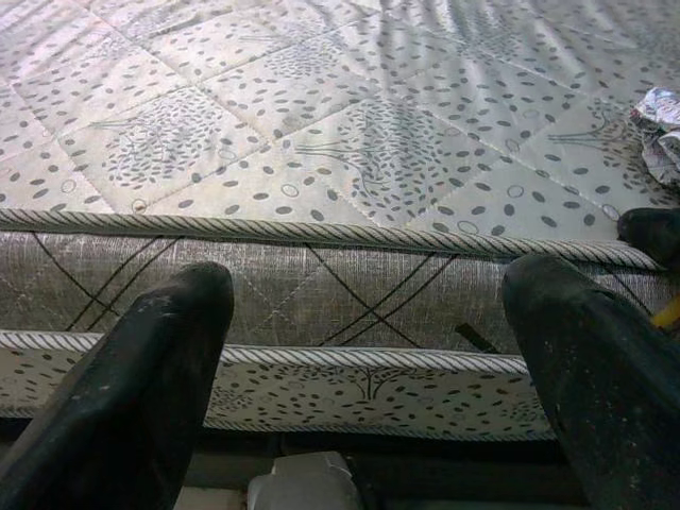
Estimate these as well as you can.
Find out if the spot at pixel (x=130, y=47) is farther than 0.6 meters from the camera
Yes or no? No.
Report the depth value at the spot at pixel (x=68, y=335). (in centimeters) 24.2 centimeters.
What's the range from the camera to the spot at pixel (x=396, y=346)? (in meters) 0.234 meters.
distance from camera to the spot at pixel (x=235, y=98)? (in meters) 0.303 meters.
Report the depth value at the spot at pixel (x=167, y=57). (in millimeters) 345 millimeters.
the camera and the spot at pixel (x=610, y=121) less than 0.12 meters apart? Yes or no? No.
